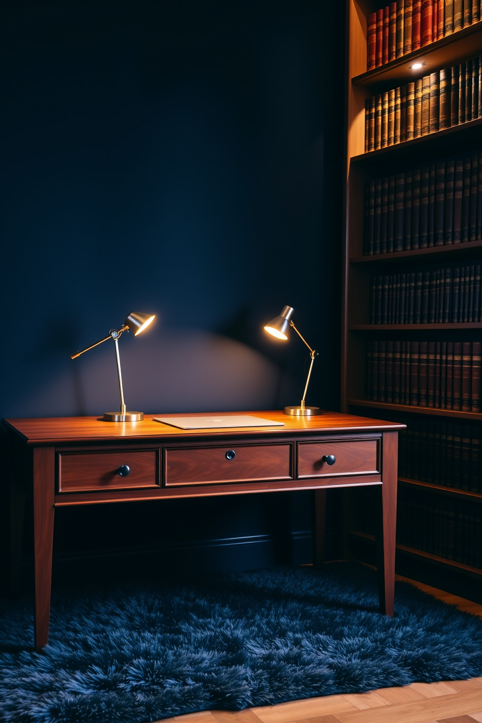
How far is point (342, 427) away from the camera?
2429 mm

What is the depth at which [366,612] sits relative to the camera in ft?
8.13

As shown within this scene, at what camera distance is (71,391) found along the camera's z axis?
9.20 feet

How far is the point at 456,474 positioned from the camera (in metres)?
2.76

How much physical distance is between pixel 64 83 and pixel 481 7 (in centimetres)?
163

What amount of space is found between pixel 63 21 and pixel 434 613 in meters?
2.66

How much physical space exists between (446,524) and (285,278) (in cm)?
128

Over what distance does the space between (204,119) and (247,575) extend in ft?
6.46

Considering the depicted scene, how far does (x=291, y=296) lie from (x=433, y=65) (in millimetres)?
1144

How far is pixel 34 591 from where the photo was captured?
2075mm

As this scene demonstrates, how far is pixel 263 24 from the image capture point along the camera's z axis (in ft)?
10.2

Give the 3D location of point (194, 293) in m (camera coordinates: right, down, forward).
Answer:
(-0.20, -0.30, 3.01)

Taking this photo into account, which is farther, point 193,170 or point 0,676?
point 193,170

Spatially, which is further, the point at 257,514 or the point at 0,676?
the point at 257,514

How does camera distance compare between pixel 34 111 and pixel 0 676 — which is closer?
pixel 0 676

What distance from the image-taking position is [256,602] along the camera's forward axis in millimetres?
2569

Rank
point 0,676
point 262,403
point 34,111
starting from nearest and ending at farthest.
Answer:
point 0,676
point 34,111
point 262,403

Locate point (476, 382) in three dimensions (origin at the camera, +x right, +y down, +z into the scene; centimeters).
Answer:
(91, 8, 268)

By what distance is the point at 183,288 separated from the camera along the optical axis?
2985 millimetres

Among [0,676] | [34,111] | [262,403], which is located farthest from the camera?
[262,403]

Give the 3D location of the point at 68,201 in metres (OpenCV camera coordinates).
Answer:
(-0.69, -0.64, 2.77)

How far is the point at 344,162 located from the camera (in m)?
3.18

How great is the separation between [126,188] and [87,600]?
1629 mm
